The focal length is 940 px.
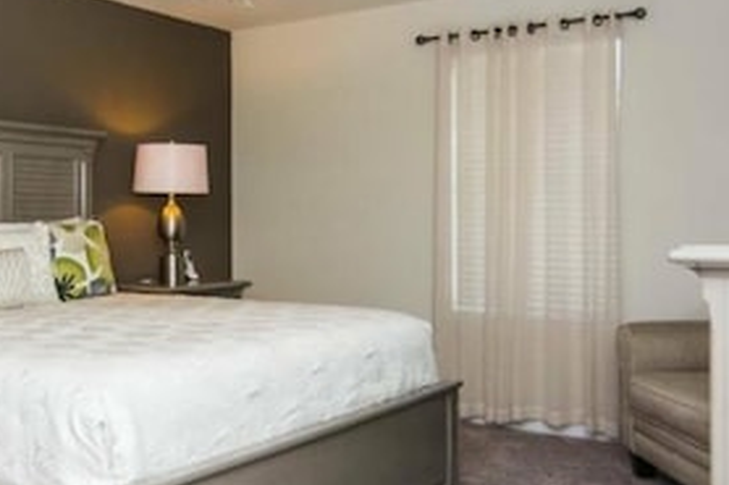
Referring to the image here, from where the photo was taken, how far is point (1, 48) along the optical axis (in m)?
4.69

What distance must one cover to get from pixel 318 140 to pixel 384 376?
9.39ft

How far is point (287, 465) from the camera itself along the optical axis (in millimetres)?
2967

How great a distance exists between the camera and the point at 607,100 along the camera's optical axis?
5.22 meters

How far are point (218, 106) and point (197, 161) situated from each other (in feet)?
3.60

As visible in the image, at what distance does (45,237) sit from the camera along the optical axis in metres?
4.38

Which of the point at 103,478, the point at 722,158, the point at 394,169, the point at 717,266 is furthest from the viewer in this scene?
the point at 394,169

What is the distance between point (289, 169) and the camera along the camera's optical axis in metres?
6.30

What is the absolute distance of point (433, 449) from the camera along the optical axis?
3.92m

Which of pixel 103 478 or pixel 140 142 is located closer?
pixel 103 478

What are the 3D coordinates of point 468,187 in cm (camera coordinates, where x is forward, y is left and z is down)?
(565, -58, -33)

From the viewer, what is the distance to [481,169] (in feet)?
18.4

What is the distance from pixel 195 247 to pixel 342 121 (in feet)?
4.18

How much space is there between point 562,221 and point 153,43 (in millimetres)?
2648

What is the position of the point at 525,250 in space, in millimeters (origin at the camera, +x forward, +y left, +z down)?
(5458, -858, 34)

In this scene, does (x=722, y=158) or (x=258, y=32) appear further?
(x=258, y=32)

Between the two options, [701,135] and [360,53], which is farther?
[360,53]

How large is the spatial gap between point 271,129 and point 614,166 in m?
2.25

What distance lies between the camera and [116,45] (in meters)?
5.46

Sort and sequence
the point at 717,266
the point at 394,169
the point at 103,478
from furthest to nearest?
1. the point at 394,169
2. the point at 103,478
3. the point at 717,266

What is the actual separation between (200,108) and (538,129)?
2.20 metres

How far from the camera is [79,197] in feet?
16.6

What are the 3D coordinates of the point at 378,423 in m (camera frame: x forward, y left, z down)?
(3.50, -0.04, 0.65)
